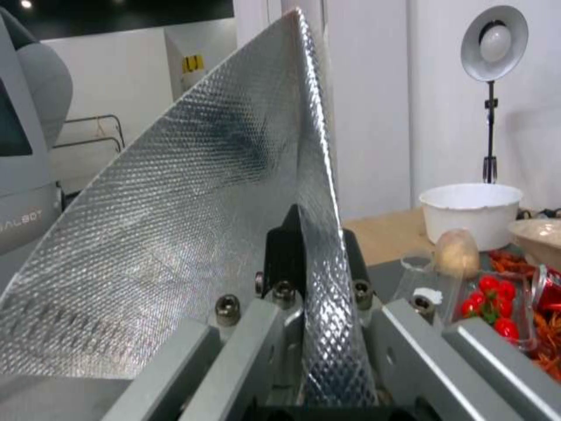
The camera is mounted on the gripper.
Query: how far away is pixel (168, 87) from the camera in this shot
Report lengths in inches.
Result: Roughly 119.8 inches.
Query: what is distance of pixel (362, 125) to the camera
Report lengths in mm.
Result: Roughly 1353 millimeters.
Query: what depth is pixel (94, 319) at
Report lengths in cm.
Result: Roughly 14.8 centimeters.
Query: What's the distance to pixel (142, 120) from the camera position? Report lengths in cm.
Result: Roughly 302.7 centimeters.
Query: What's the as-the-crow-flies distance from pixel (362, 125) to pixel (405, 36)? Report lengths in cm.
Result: Roughly 35.9 centimeters.
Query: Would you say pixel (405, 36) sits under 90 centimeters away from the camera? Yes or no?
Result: No.
